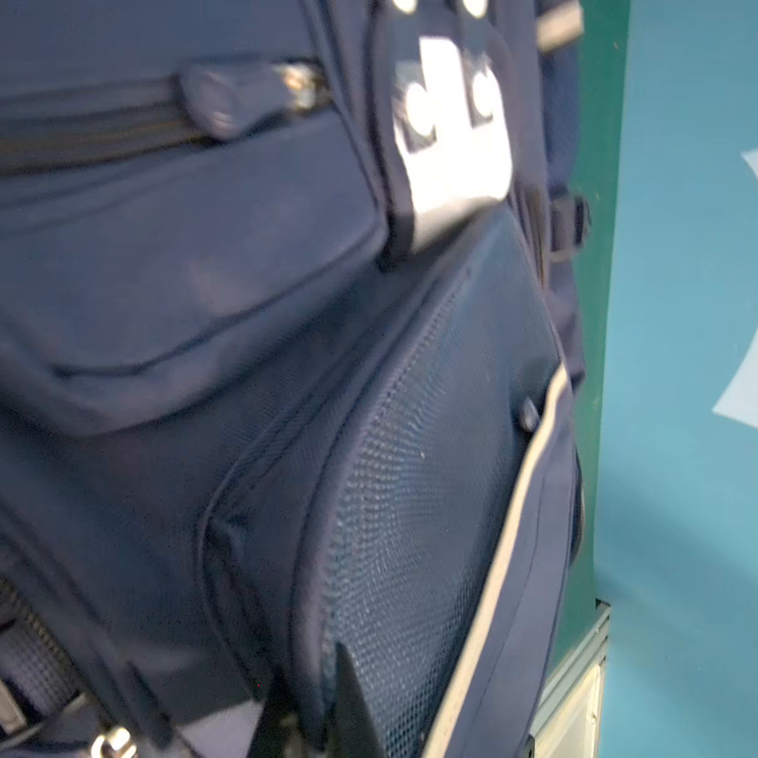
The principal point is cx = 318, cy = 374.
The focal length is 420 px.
Where does the zip slider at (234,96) lie, in millimeters, relative to the point between the gripper's closed fingertips? Use camera axes x right, y down, z forward. (-16, -105, -13)
Tell me the x, y, z offset in millimeters from the gripper's fingertips to the grey reflective strip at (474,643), along camera axes x right, y down, z forward. (51, 25, 42)
